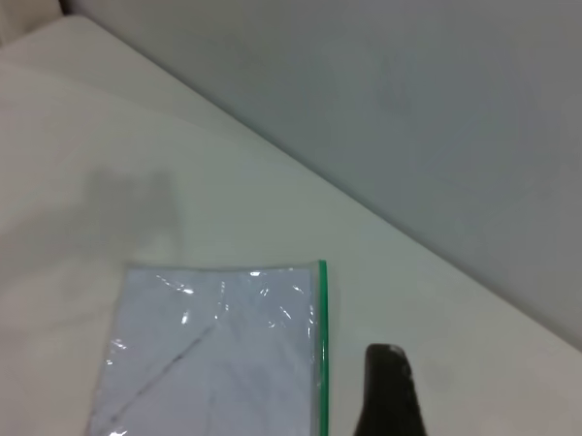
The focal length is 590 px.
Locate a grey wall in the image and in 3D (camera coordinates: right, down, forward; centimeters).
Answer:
[419, 83], at (12.5, -13.1, 58.0)

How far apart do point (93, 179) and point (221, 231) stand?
18.3 cm

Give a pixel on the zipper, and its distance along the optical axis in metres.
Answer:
(322, 355), 0.639 metres

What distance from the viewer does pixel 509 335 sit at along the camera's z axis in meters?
0.68

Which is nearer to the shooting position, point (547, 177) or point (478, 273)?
point (547, 177)

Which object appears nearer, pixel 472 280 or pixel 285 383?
pixel 285 383

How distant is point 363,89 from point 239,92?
0.23 metres

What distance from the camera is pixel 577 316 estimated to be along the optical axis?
642 mm

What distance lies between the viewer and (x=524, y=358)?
66.0cm

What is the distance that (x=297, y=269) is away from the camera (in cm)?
70.3

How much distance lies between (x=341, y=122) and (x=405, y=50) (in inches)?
5.87

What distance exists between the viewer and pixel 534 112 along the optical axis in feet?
1.69

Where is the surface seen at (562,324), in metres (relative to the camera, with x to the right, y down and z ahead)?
(0.304, 0.119, 0.668)

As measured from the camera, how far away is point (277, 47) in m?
0.69

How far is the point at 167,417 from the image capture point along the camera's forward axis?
585mm

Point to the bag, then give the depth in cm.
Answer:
[216, 365], 62.1 cm

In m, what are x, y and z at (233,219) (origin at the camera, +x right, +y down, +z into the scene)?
(-0.073, 0.002, 0.742)

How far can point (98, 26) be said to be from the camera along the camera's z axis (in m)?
0.96

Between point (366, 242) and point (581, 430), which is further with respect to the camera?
point (366, 242)

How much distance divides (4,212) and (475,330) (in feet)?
1.89
